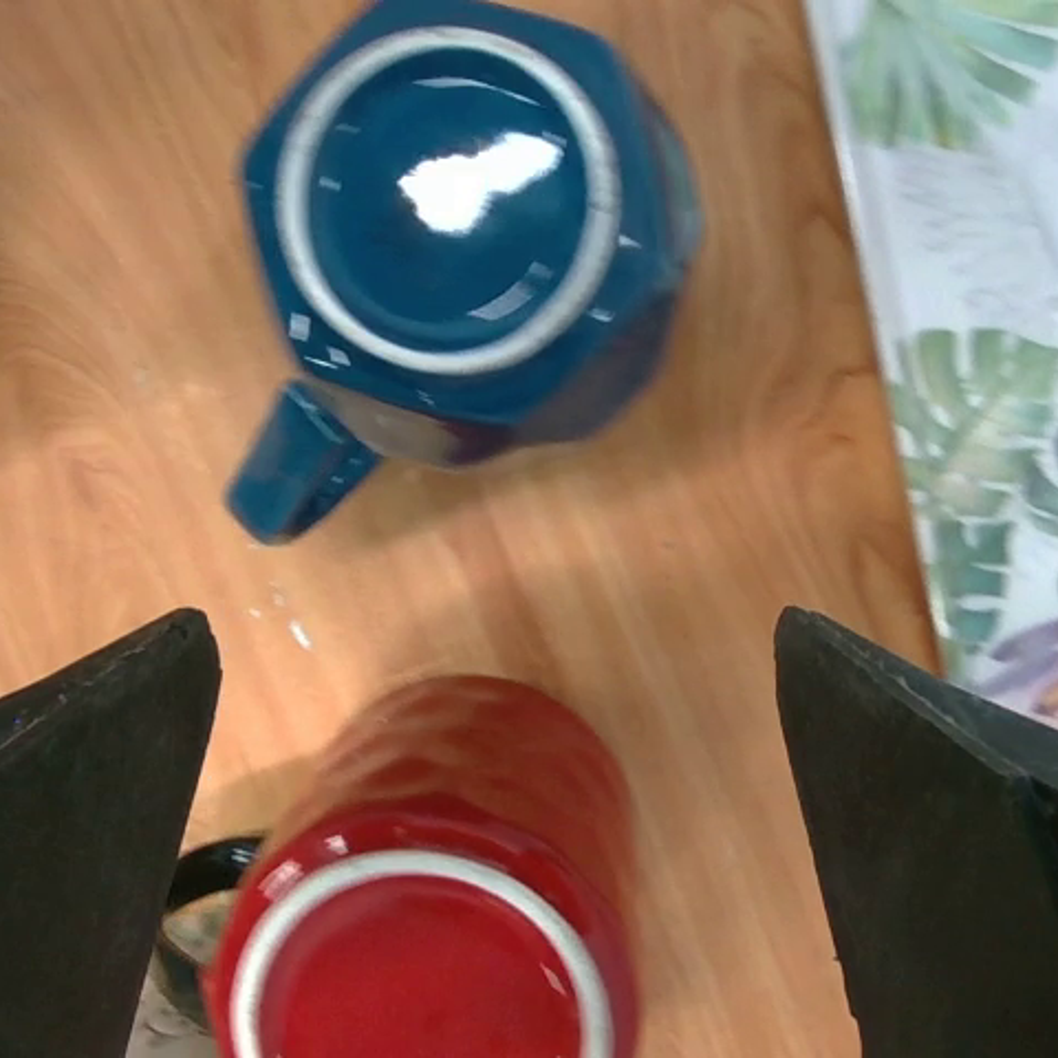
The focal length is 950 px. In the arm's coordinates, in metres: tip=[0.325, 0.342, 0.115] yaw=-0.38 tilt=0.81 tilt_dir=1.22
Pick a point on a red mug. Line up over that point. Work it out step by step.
Red mug: at (426, 942)
Where the gripper would land: (494, 567)
Error right in the image ≈ -0.008 m
Error up in the image ≈ -0.058 m
Image right, in the arm's axes = (cos(yaw), sin(yaw)) = (cos(-0.38), sin(-0.38)) = (0.929, -0.371)
Image up, in the arm's axes = (-sin(yaw), cos(yaw)) = (0.371, 0.929)
Move = error right × image right + error up × image up = -0.008 × (0.929, -0.371) + (-0.058) × (0.371, 0.929) = (-0.029, -0.051) m
New position = tip + move = (0.325, 0.342) + (-0.029, -0.051) = (0.296, 0.291) m
Length of the move = √((-0.029)² + (-0.051)²) = 0.059 m
Lined up before moving (within 0.02 m)? 0.059 ≥ 0.02, so no
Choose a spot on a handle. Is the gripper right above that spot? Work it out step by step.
Handle: at (309, 463)
Where the gripper would land: (494, 567)
Error right in the image ≈ -0.031 m
Error up in the image ≈ 0.027 m
Image right, in the arm's axes = (cos(yaw), sin(yaw)) = (cos(-0.38), sin(-0.38)) = (0.929, -0.371)
Image up, in the arm's axes = (-sin(yaw), cos(yaw)) = (0.371, 0.929)
Move = error right × image right + error up × image up = -0.031 × (0.929, -0.371) + 0.027 × (0.371, 0.929) = (-0.019, 0.037) m
New position = tip + move = (0.325, 0.342) + (-0.019, 0.037) = (0.306, 0.379) m
Length of the move = √((-0.019)² + 0.037²) = 0.042 m
Lined up (within 0.02 m)? 0.042 ≥ 0.02, so no
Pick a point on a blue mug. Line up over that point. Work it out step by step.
Blue mug: at (477, 214)
Where the gripper would land: (494, 567)
Error right in the image ≈ 0.005 m
Error up in the image ≈ 0.062 m
Image right, in the arm's axes = (cos(yaw), sin(yaw)) = (cos(-0.38), sin(-0.38)) = (0.929, -0.371)
Image up, in the arm's axes = (-sin(yaw), cos(yaw)) = (0.371, 0.929)
Move = error right × image right + error up × image up = 0.005 × (0.929, -0.371) + 0.062 × (0.371, 0.929) = (0.028, 0.056) m
New position = tip + move = (0.325, 0.342) + (0.028, 0.056) = (0.353, 0.398) m
Length of the move = √(0.028² + 0.056²) = 0.063 m
Lined up before moving (within 0.02 m)? 0.063 ≥ 0.02, so no
